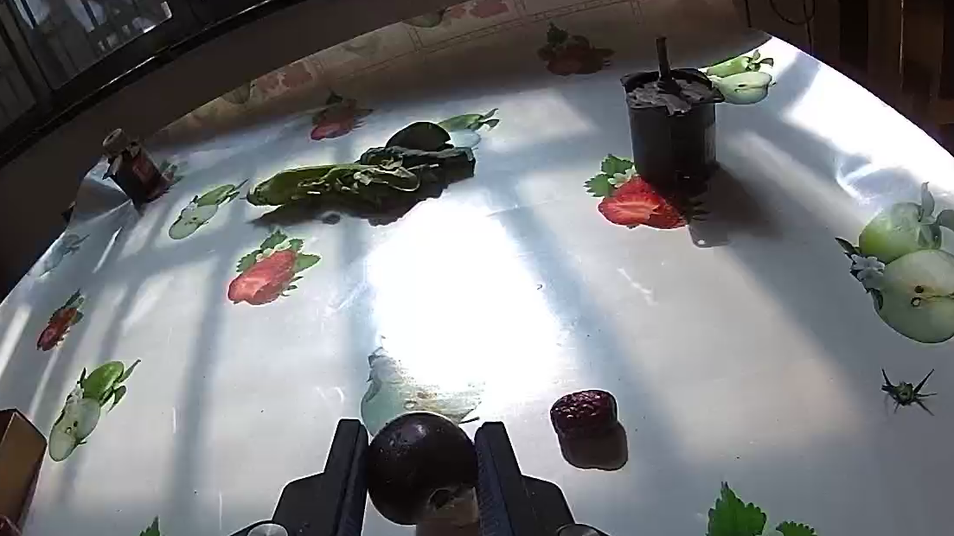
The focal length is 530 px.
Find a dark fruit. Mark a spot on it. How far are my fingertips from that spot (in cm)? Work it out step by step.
Where the fingertips would meet: at (419, 443), depth ≈ 12.9 cm
Dark fruit: at (420, 462), depth ≈ 11.2 cm
Ahead = object depth - fingertip depth = 11.2 - 12.9 = -1.7 cm
Right of the fingertips ≈ 0.0 cm
Down from the fingertips ≈ 0.0 cm
Total distance = sqrt(ahead^2 + right^2 + down^2) = sqrt((-1.7)^2 + 0.0^2 + 0.0^2) = 1.7 cm
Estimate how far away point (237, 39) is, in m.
1.13
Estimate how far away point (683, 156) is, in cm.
28.2
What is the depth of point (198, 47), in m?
1.15
